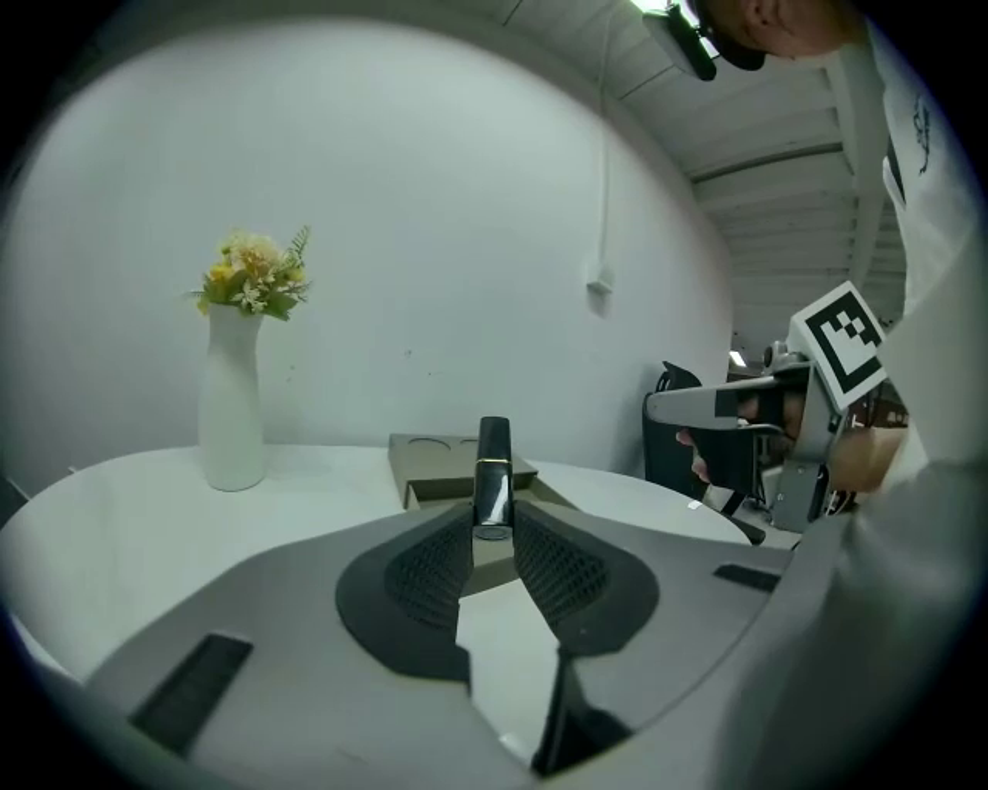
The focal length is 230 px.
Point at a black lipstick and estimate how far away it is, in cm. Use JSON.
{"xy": [494, 463], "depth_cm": 12.9}
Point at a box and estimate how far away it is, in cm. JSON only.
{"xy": [431, 460], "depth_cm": 38.4}
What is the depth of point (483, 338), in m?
0.572
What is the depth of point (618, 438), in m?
0.877
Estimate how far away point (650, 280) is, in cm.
84.2
